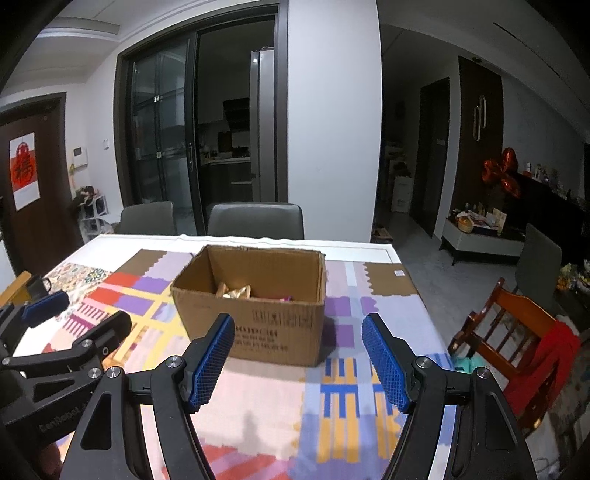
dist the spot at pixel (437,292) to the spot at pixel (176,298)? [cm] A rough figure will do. Approx. 191cm
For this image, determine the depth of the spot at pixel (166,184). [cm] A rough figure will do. Approx. 163cm
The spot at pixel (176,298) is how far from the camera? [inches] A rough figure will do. Approx. 12in
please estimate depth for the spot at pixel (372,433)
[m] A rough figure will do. Approx. 0.24m
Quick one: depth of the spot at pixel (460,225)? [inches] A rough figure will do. Approx. 72in
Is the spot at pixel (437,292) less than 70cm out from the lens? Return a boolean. False
